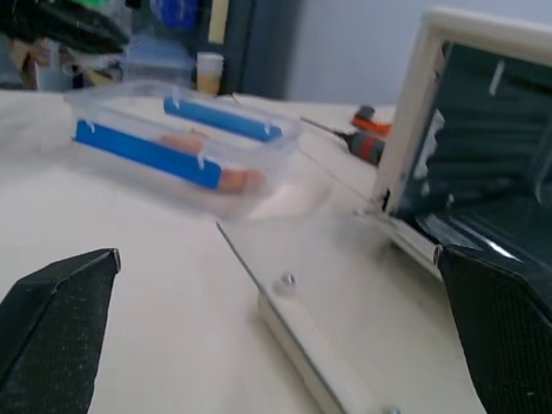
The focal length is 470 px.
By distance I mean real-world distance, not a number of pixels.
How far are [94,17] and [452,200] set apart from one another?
34.7 centimetres

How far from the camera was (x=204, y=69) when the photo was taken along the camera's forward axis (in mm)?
1198

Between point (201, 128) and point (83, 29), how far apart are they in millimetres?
156

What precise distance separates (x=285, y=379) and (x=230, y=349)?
0.04 metres

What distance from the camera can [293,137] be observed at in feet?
1.50

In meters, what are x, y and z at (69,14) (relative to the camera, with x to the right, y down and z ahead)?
(-0.175, -0.163, 0.391)

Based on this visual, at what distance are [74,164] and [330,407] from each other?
0.34 metres

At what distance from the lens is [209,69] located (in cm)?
119.5

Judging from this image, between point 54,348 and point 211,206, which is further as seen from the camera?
point 211,206

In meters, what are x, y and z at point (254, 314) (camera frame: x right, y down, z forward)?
(-0.014, 0.067, 0.287)

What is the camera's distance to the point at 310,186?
1.635 feet

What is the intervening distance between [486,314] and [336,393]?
156mm

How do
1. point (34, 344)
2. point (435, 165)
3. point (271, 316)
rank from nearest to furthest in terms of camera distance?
point (34, 344) < point (271, 316) < point (435, 165)

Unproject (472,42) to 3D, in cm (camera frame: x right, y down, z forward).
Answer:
(12.9, -10.8, 31.2)

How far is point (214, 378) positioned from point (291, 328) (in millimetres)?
50

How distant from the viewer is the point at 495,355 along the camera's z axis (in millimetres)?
79

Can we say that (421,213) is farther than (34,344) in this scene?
Yes

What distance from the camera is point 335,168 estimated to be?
1.844 ft

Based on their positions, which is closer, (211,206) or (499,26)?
(499,26)

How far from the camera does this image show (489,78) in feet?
1.18

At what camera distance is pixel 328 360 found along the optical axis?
0.23 metres

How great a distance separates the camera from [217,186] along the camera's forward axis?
378 millimetres

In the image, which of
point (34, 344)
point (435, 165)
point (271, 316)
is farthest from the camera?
point (435, 165)
